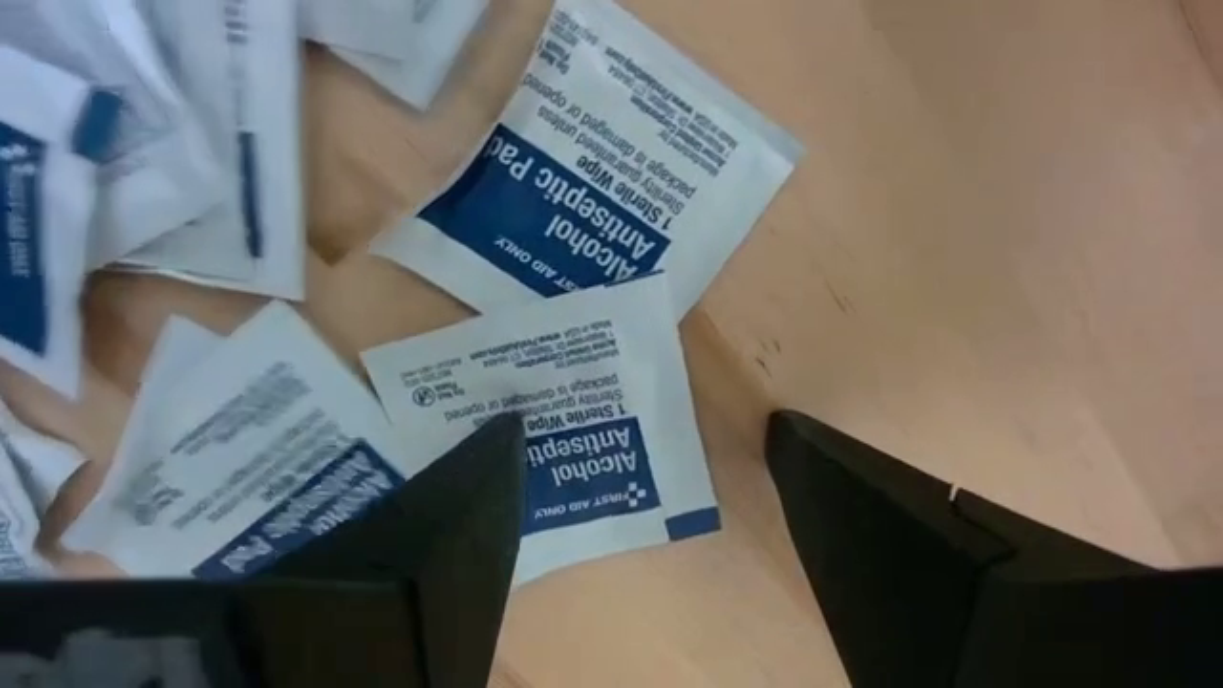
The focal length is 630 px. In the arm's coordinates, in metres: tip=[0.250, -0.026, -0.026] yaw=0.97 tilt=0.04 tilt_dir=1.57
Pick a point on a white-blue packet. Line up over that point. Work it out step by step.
White-blue packet: pixel (570, 360)
Spot straight below the gripper: (666, 446)
Offset right in the image ~ -0.016 m
Offset up in the image ~ 0.022 m
Image right, in the arm's axes = (cos(yaw), sin(yaw)) = (cos(0.97), sin(0.97)) = (0.565, 0.825)
Image up, in the arm's axes = (-sin(yaw), cos(yaw)) = (-0.825, 0.565)
Move = offset right * image right + offset up * image up = -0.016 * (0.565, 0.825) + 0.022 * (-0.825, 0.565) = (-0.027, -0.001) m
Target = tip + move = (0.250, -0.026) + (-0.027, -0.001) = (0.223, -0.027) m
Distance to move = sqrt((-0.027)**2 + (-0.001)**2) = 0.027 m
Already lined up (within 0.02 m)? 0.027 >= 0.02, so no
